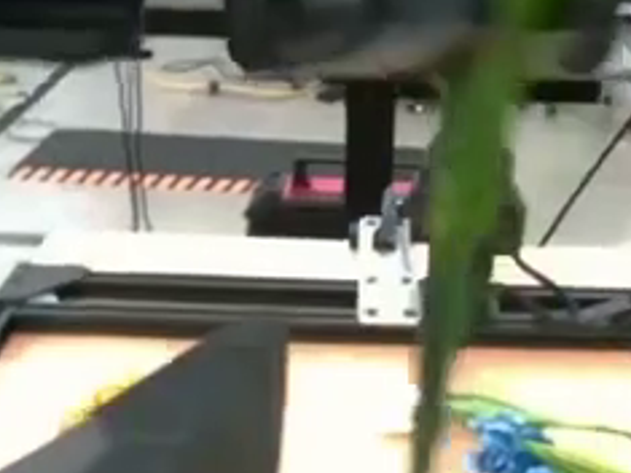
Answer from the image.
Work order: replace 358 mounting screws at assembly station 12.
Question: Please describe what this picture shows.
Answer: A blurred green stem is seen close to the camera beside a dark gripper finger, above a pale work surface with blue and yellow flowers, with a black frame and a striped-edge floor mat behind it.

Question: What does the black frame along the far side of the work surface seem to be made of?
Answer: Metal, seemingly

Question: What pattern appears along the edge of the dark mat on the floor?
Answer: Diagonal orange and white stripes

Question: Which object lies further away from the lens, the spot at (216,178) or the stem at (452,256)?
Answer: The spot at (216,178).

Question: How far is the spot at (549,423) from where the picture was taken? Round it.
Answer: 2 ft.

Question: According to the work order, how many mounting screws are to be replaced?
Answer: The work order calls for 358 mounting screws to be replaced.

